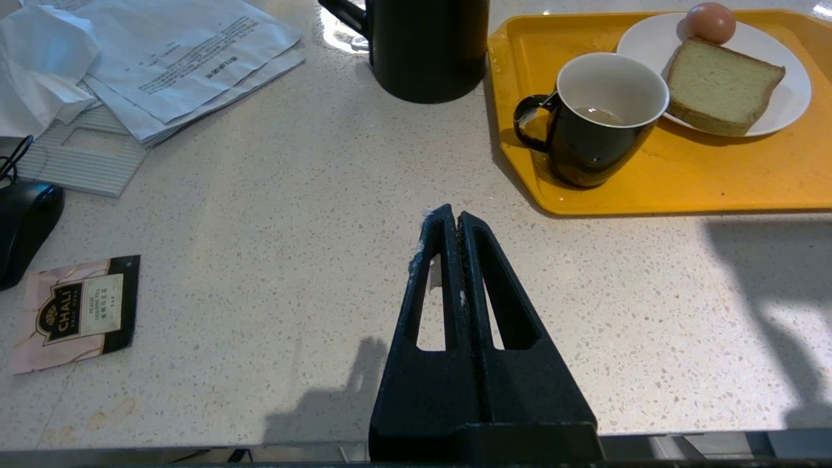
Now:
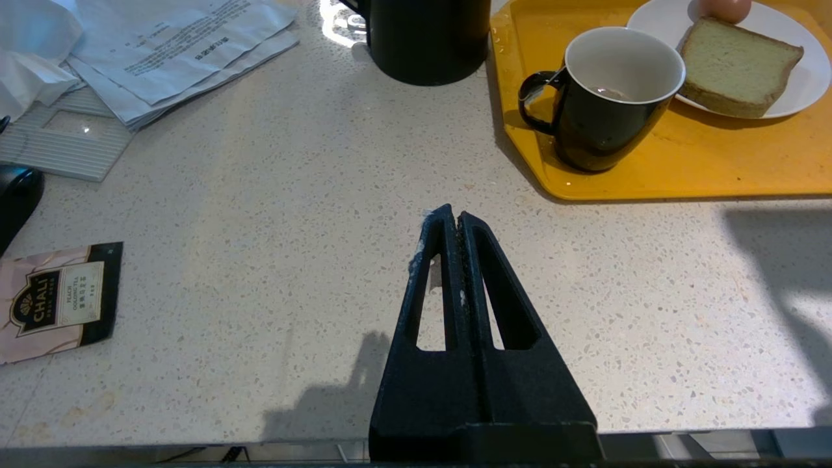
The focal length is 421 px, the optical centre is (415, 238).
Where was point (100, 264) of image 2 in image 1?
[119, 276]
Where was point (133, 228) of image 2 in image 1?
[149, 242]
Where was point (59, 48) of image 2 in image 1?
[76, 68]
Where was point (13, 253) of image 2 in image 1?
[37, 266]
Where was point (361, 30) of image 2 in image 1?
[364, 49]
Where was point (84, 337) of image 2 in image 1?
[106, 346]
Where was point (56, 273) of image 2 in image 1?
[78, 285]
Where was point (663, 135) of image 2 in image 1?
[652, 151]
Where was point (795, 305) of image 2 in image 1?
[773, 314]
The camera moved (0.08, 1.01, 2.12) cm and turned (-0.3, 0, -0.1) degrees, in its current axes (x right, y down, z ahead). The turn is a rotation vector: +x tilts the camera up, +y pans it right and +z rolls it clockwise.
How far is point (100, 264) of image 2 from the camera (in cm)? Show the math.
In image 1: (119, 276)
Lens distortion: small
Without the rotation = (119, 276) rotated by (0.3, 0, 0.1) degrees = (119, 273)
Parallax in x = 119 - 100 = 19 px
Pixels from centre = 119 - 415 = -296 px
Depth = (focal length · move right - pixels from centre · move ahead) / parallax = (421 · 0.08 - (-296) · 2.12) / 19 = (33.68 - (-627.52)) / 19 = 661.2 / 19 = 34.8 cm
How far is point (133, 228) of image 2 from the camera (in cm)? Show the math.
In image 1: (149, 242)
Lens distortion: small
Without the rotation = (149, 242) rotated by (0.3, 0, 0.1) degrees = (149, 239)
Parallax in x = 149 - 133 = 16 px
Pixels from centre = 149 - 415 = -266 px
Depth = (focal length · move right - pixels from centre · move ahead) / parallax = (421 · 0.08 - (-266) · 2.12) / 16 = (33.68 - (-563.92)) / 16 = 597.6 / 16 = 37.4 cm
